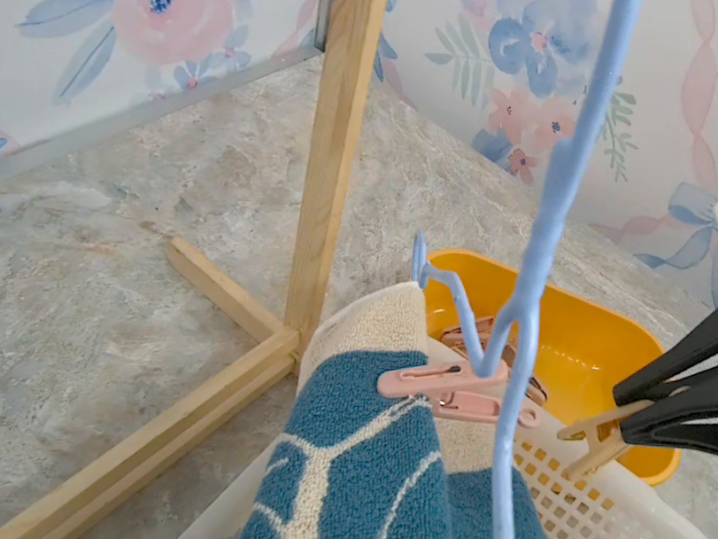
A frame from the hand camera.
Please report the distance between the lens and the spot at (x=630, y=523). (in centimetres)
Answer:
34.9
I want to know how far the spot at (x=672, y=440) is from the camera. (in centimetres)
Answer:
24.0
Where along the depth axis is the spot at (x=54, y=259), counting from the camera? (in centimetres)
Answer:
52.9
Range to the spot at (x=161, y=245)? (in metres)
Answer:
0.558
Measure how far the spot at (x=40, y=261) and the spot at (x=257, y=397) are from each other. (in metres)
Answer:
0.194
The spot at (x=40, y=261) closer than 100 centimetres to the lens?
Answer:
Yep
